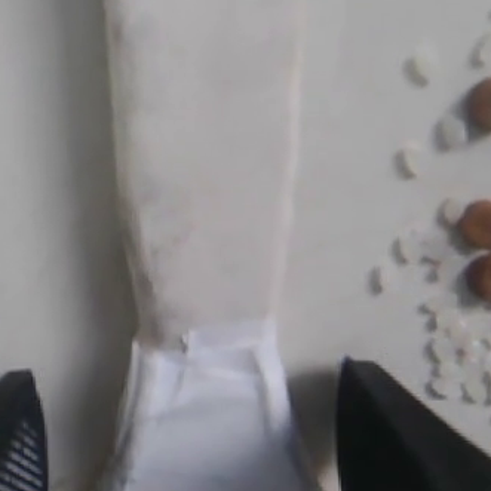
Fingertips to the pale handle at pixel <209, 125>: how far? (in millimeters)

50 millimetres

